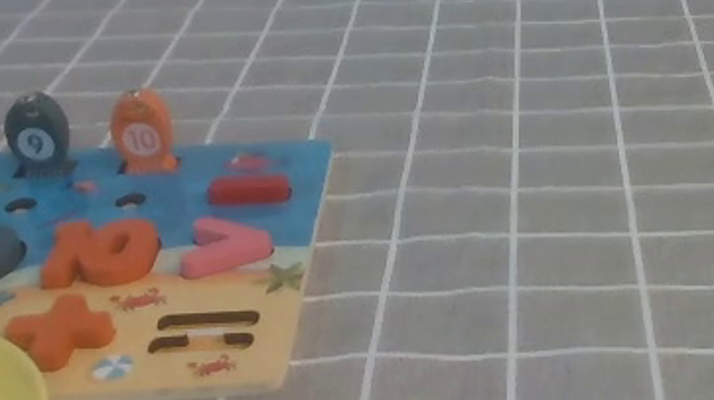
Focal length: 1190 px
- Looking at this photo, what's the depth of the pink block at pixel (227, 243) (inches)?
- approximately 18.0 inches
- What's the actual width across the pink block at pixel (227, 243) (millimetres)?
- approximately 28 millimetres
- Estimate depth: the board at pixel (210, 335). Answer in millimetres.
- approximately 415 millimetres
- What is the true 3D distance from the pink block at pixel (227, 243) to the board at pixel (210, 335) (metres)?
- approximately 0.052 metres
